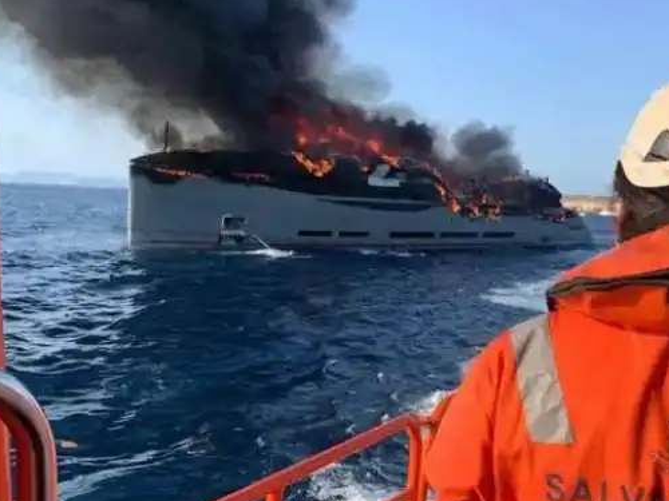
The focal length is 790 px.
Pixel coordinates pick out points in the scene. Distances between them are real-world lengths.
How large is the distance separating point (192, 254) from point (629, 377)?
35.1 meters

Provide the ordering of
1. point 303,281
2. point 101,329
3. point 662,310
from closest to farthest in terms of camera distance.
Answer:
point 662,310
point 101,329
point 303,281

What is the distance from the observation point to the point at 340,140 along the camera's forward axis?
51548 mm

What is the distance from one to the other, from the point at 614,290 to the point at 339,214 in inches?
1572

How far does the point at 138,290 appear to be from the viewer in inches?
952

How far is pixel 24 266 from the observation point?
30353 mm

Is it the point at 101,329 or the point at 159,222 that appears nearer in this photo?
the point at 101,329

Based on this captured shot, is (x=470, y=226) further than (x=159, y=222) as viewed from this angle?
Yes

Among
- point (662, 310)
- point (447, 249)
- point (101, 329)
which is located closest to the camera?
point (662, 310)

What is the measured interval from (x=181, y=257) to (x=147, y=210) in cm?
423

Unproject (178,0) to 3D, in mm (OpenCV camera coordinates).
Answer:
(-7737, -12476, 40066)

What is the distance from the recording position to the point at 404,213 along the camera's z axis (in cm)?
4315

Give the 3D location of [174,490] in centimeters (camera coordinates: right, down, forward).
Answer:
(-159, 241, 804)

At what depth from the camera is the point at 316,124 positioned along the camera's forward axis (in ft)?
162

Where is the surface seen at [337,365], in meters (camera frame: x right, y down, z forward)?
(0.07, 2.10, 14.45)

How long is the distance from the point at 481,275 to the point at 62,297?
16.3 meters

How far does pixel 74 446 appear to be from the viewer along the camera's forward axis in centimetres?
935

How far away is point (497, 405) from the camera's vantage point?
1234 millimetres

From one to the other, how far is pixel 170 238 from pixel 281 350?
22.7 m

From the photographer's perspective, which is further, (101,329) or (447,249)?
(447,249)

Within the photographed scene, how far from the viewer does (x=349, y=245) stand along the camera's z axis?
4138 centimetres

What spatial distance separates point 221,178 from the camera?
126 ft

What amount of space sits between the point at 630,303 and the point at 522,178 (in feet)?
179
